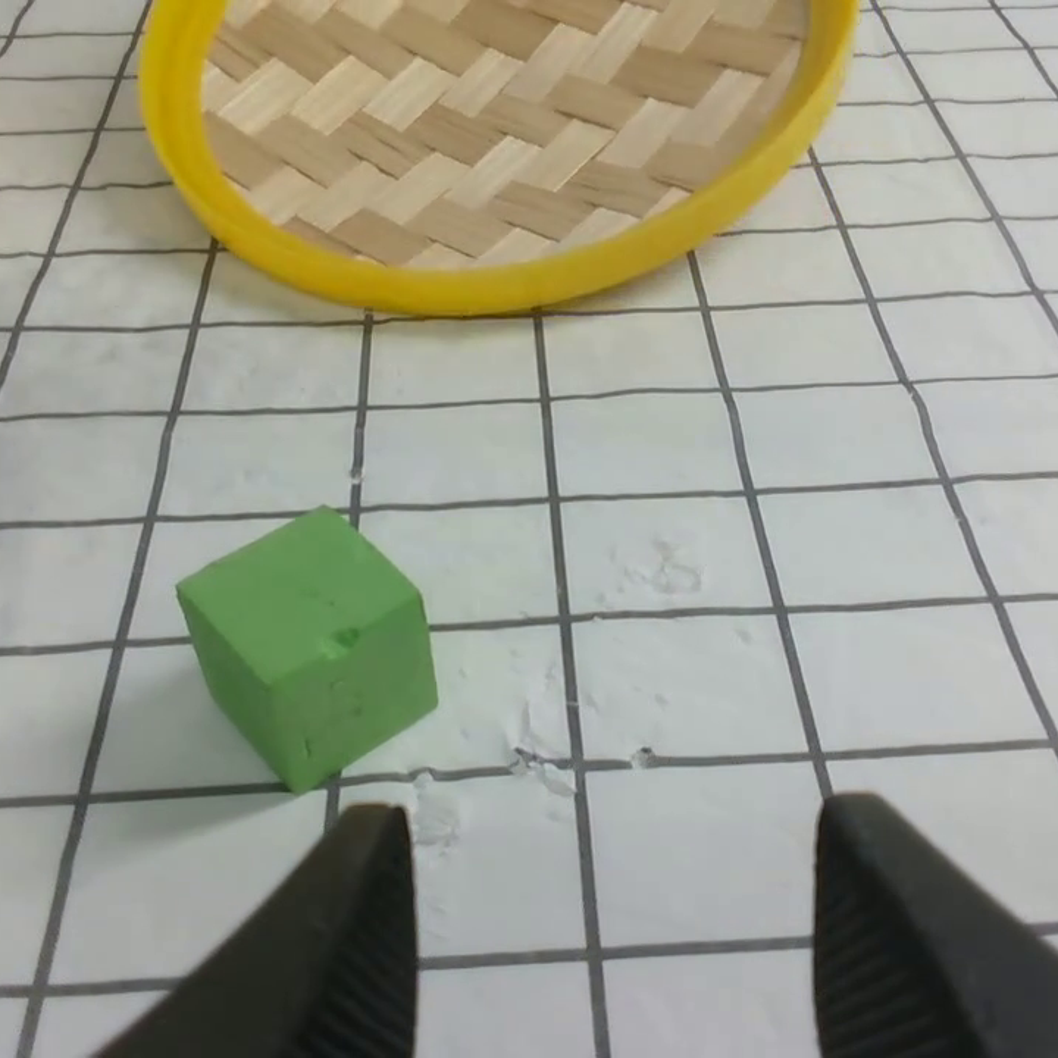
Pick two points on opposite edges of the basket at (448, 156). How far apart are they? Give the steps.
Physical span ≈ 18.5 cm
Opposite edges: (160, 157), (798, 157)
Span in pixels = 798 - 160 = 638 px
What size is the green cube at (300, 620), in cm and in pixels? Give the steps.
Physical span ≈ 4.6 cm
Opposite edges: (250, 543), (380, 742)
Span in pixels = √((380 - 250)² + (742 - 543)²) = 238 px
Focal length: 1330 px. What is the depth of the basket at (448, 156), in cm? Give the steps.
Distance from the camera = focal length · physical span / span in pixels = 1330 · 18.5 / 638 = 38.6 cm
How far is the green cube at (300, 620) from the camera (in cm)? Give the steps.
Distance from the camera = focal length · physical span / span in pixels = 1330 · 4.6 / 238 = 25.7 cm
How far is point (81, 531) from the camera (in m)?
0.312
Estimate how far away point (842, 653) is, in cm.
28.0
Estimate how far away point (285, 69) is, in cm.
43.1
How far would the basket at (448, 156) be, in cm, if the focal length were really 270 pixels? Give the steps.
Distance from the camera = focal length · physical span / span in pixels = 270 · 18.5 / 638 = 7.8 cm
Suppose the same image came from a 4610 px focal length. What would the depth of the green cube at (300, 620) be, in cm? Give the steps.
Distance from the camera = focal length · physical span / span in pixels = 4610 · 4.6 / 238 = 89.1 cm
